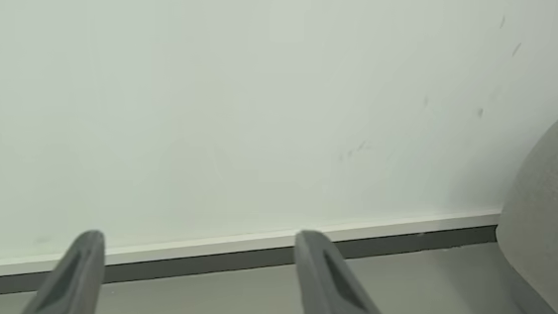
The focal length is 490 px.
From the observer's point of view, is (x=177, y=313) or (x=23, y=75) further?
(x=177, y=313)

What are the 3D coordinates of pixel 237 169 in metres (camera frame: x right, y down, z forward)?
(-0.060, 0.019, 0.724)

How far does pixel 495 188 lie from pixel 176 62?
56.2cm

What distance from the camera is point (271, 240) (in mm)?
777

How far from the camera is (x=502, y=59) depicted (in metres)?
0.751

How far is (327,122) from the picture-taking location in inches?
28.60

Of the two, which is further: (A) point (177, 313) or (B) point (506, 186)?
(B) point (506, 186)

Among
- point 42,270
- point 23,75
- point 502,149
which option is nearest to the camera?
point 23,75

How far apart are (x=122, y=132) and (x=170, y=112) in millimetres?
74

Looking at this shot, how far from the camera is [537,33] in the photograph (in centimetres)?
74.6

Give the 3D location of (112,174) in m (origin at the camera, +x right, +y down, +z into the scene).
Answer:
(-0.240, 0.023, 0.677)

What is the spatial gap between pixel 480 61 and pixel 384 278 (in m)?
0.354

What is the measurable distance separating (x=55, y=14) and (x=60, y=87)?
0.091m

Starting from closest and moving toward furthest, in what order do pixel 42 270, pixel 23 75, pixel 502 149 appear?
pixel 23 75 < pixel 42 270 < pixel 502 149

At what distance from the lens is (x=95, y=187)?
0.678 m

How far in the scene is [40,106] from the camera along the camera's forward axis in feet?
2.009

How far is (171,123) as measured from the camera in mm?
669

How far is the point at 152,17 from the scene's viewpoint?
0.607 metres

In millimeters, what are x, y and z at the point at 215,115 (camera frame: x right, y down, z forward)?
(-87, -58, 680)

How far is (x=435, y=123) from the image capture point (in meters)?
0.770

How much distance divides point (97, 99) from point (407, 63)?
1.402 ft

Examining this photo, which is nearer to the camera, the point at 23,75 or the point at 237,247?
the point at 23,75

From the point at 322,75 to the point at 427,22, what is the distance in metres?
0.151
